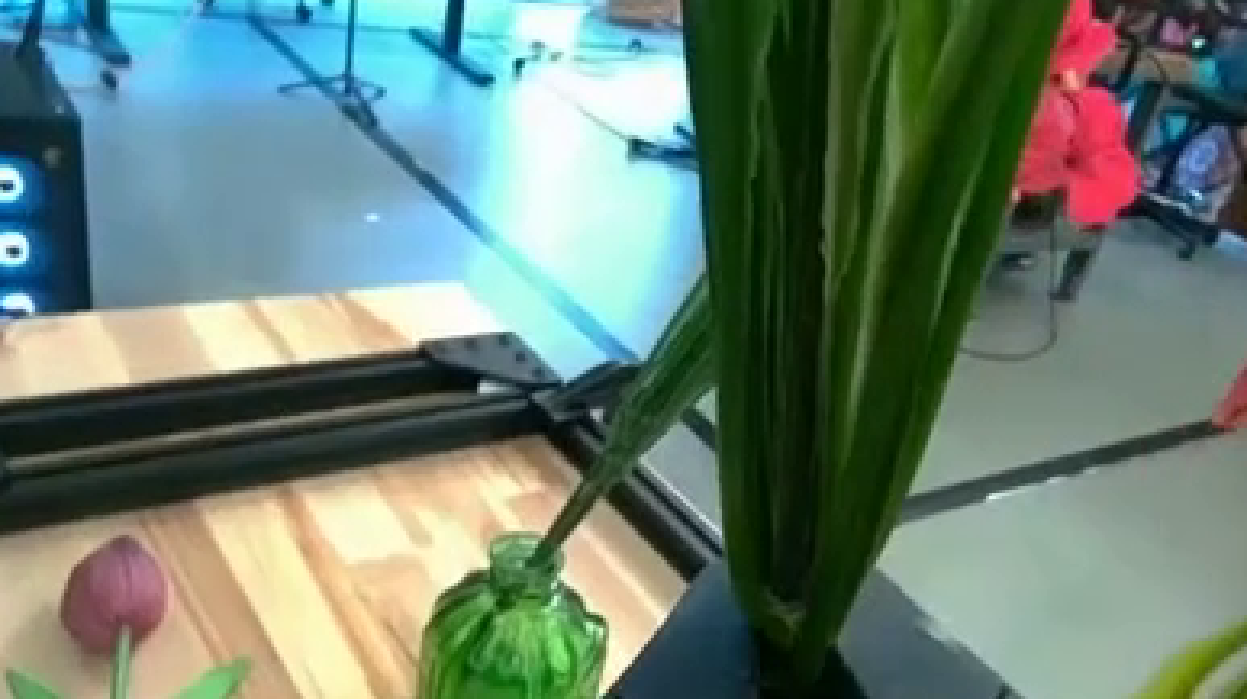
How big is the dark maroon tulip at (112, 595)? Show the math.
True size ≈ 3.7 cm
Endpoints: (80, 563), (151, 634)
Size in pixels = √((151 − 80)² + (634 − 563)²) = 100 px
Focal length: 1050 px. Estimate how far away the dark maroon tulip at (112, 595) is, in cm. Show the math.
Distance = focal length × true size / size in pixels = 1050 × 3.7 / 100 = 38.9 cm
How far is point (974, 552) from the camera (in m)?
2.125
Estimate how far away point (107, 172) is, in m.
2.713
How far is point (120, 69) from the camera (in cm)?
338.4
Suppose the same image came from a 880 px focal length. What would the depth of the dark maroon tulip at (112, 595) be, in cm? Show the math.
Distance = focal length × true size / size in pixels = 880 × 3.7 / 100 = 32.6 cm
